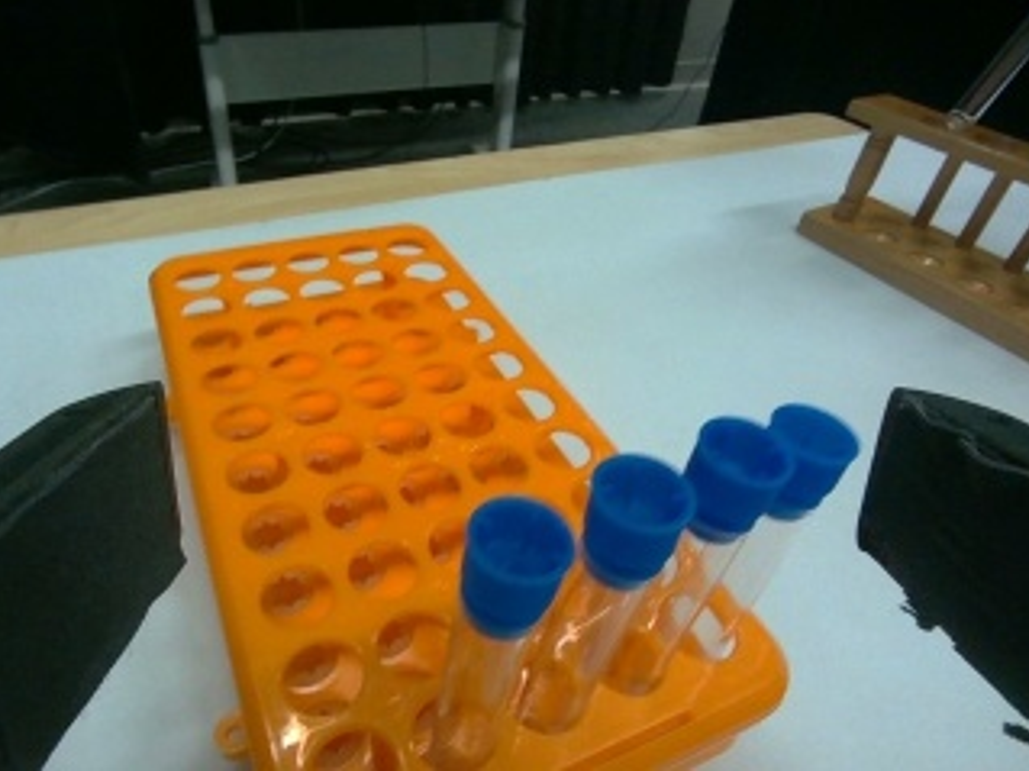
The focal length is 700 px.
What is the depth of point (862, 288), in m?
0.41
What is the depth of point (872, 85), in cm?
122.0
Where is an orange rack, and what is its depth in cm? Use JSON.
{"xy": [372, 408], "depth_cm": 22.9}
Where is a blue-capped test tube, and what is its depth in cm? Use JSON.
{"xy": [640, 508], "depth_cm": 11.2}
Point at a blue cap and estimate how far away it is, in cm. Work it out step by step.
Position in the image: (520, 540)
Edge pixels: (517, 498), (517, 633)
Size in the image = 633 - 498 = 135 px
True size ≈ 2.0 cm
Distance from the camera = focal length * true size / size in the image = 700 * 2.0 / 135 = 10.4 cm
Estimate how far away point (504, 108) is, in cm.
186.4
